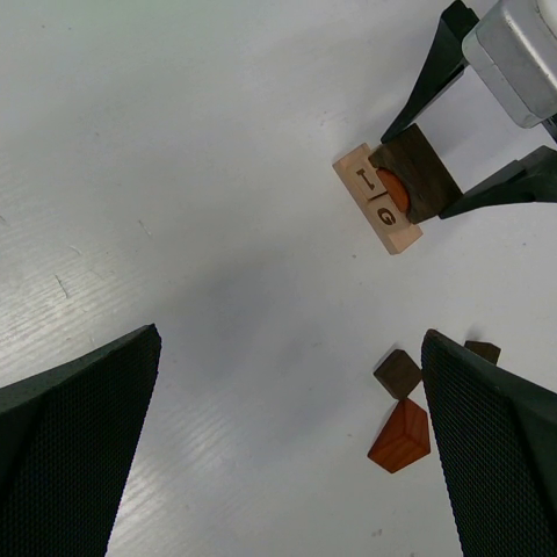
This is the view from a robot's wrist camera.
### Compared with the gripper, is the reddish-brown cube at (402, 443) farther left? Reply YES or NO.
NO

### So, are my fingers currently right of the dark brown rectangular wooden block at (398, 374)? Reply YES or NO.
NO

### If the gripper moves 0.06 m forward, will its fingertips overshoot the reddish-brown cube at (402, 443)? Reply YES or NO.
YES

